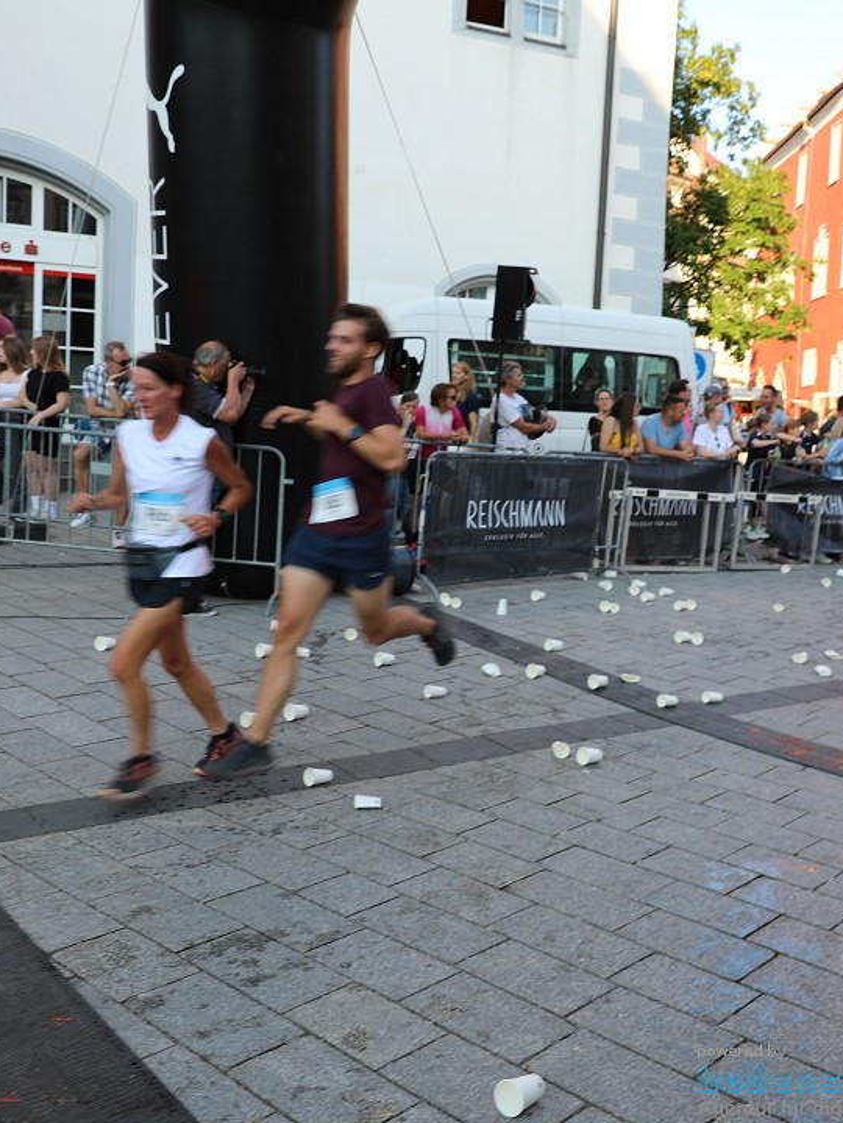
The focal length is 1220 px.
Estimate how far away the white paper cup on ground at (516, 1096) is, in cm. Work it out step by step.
Opposite edges: (492, 1093), (544, 1092)
True span ≈ 12.0 cm
Apparent span = √((544 - 492)² + (1093 - 1092)²) = 52 px
Depth = focal length · true span / apparent span = 1220 · 12.0 / 52 = 281.5 cm
